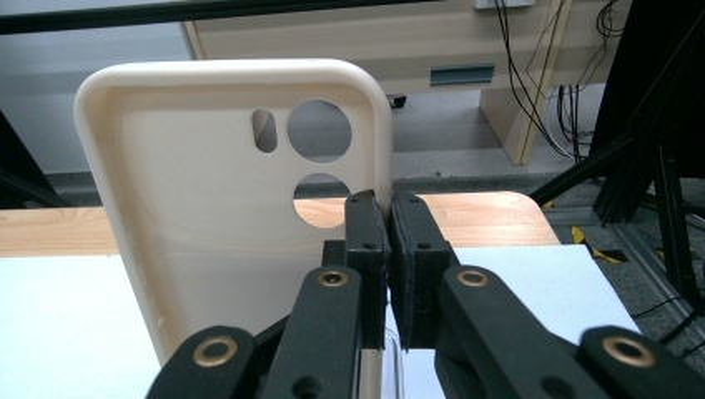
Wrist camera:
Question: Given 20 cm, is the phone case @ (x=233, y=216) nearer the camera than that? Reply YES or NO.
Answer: YES

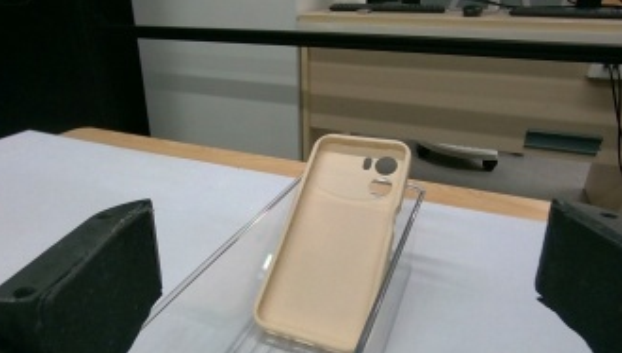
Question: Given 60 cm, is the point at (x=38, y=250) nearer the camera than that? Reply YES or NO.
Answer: YES

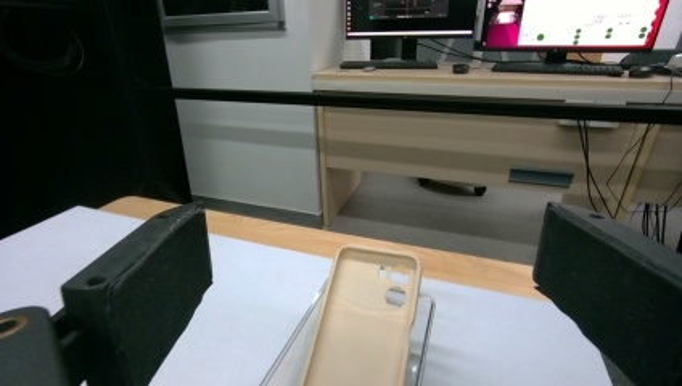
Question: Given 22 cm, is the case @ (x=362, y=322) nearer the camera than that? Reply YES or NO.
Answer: NO

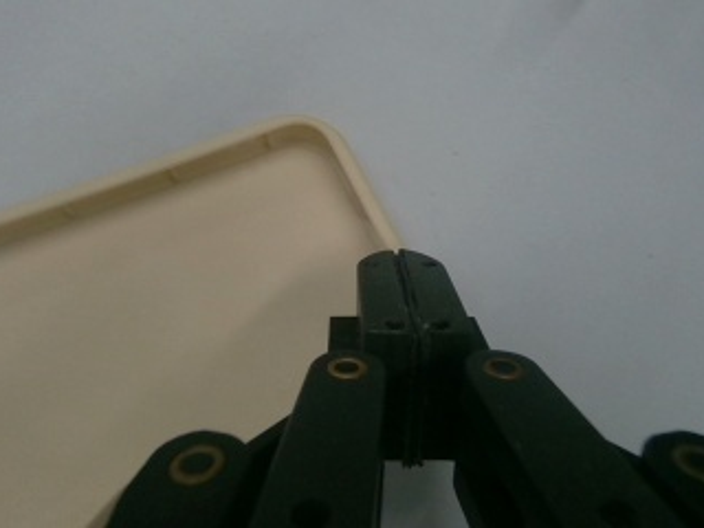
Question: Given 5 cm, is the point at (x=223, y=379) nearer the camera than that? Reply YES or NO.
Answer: NO

